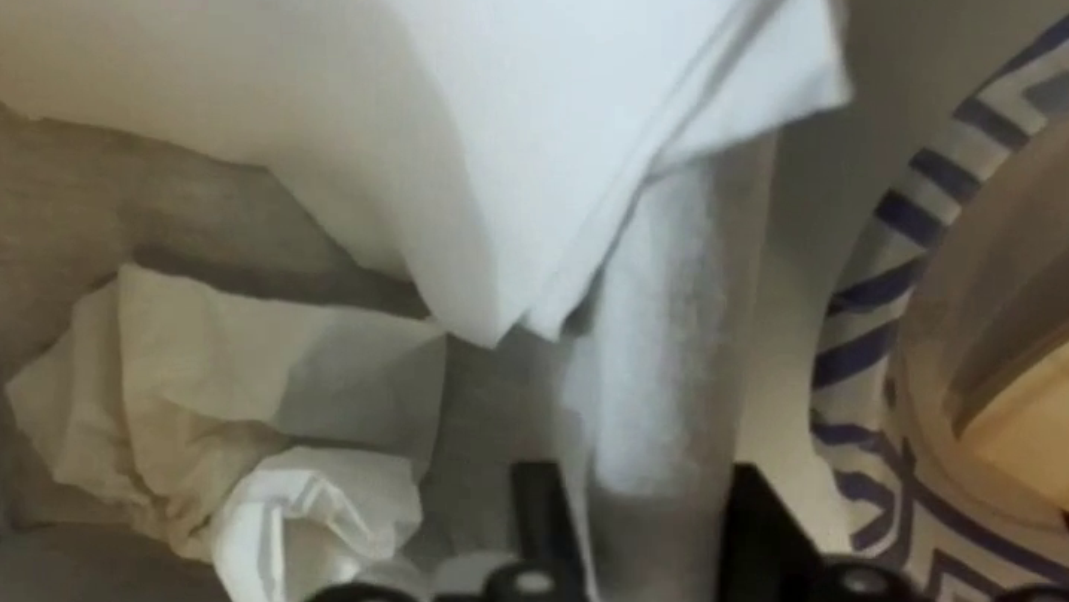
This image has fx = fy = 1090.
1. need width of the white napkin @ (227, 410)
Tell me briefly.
A grasp on the white napkin @ (227, 410) requires a jaw opening of about 4.7 cm.
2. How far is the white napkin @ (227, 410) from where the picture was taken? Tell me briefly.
The camera is separated from the white napkin @ (227, 410) by 19.8 cm.
